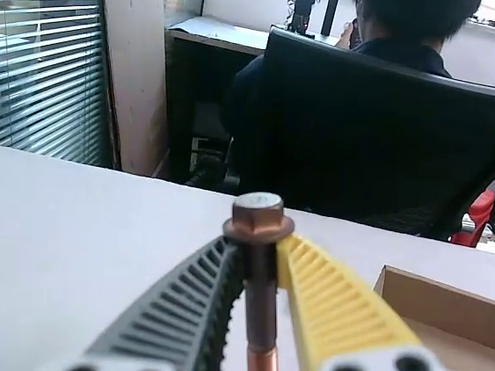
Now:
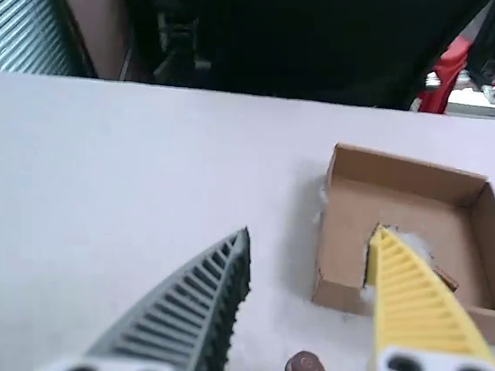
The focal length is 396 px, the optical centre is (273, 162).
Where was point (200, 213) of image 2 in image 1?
hidden
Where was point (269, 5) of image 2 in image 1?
[310, 127]
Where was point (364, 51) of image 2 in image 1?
[400, 182]
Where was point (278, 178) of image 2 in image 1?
hidden
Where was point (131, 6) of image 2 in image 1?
[171, 126]
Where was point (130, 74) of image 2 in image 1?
hidden
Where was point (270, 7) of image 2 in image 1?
[310, 129]
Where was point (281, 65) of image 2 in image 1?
[314, 186]
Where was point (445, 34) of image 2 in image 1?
[483, 175]
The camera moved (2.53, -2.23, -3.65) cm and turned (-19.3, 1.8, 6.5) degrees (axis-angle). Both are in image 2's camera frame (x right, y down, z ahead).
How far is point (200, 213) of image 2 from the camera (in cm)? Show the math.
Same point in image 1: hidden, so can't triangulate
Depth ≈ 35.7 cm
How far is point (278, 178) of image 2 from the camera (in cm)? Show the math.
Same point in image 1: hidden, so can't triangulate
Depth ≈ 40.2 cm
